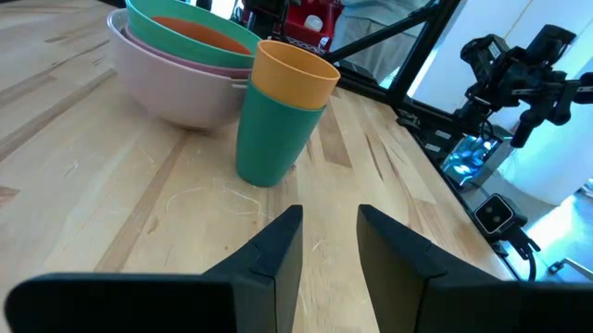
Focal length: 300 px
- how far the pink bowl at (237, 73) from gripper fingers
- That's about 23 centimeters.
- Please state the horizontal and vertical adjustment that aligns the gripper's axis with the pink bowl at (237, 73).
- Shift 7 centimeters left and 4 centimeters up.
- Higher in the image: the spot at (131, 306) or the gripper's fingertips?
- The gripper's fingertips are higher in the image.
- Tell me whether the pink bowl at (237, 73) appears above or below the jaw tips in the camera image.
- The pink bowl at (237, 73) appears above the jaw tips in the camera image.
